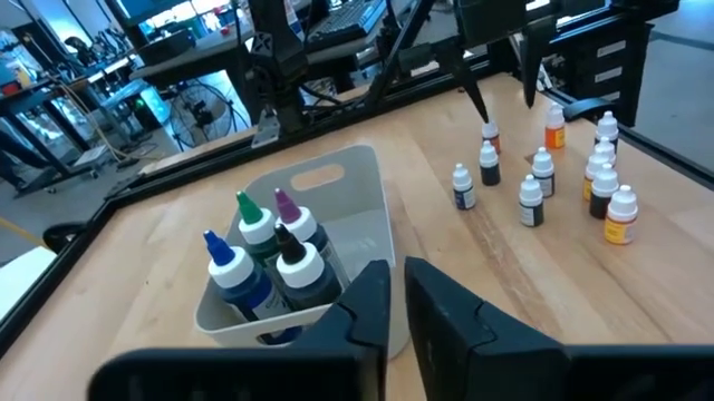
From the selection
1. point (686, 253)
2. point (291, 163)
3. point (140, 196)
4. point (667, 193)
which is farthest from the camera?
point (140, 196)

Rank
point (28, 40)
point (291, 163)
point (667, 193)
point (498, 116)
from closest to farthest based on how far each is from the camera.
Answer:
point (667, 193), point (498, 116), point (291, 163), point (28, 40)

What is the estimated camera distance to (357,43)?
31.72 inches

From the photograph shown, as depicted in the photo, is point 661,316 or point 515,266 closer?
point 661,316

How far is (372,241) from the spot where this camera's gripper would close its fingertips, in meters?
0.261

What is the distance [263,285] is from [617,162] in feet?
1.150

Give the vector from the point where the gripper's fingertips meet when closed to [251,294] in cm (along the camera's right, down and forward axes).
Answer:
(-8.5, 4.3, 14.1)

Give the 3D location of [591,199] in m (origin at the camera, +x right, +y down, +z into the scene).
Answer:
(0.195, -0.004, 0.302)

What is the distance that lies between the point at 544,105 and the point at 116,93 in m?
4.950

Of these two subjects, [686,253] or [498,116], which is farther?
[498,116]

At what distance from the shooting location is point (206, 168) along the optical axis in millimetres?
642

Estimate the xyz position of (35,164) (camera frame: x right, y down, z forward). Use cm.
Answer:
(-342.6, -42.8, 377.2)

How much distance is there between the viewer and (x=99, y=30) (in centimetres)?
411.4

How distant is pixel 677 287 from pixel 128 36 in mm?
1324

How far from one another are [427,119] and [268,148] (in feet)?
0.910

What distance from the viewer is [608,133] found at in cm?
34.2

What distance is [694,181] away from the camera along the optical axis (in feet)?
1.003

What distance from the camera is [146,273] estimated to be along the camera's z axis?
0.459m

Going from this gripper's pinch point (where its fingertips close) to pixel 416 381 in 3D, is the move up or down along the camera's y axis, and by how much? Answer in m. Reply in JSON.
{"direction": "down", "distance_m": 0.102}

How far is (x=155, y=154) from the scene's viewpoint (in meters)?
3.496

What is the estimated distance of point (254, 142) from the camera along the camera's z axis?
2.128ft

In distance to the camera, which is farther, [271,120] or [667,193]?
[271,120]

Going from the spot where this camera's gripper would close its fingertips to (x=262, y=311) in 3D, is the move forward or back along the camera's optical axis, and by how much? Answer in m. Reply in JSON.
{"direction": "forward", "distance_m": 0.147}

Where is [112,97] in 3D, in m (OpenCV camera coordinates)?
(-2.722, -1.181, 3.930)

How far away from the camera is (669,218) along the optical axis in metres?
0.284

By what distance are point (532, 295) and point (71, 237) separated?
68.5 centimetres

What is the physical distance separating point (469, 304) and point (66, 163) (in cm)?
499.2
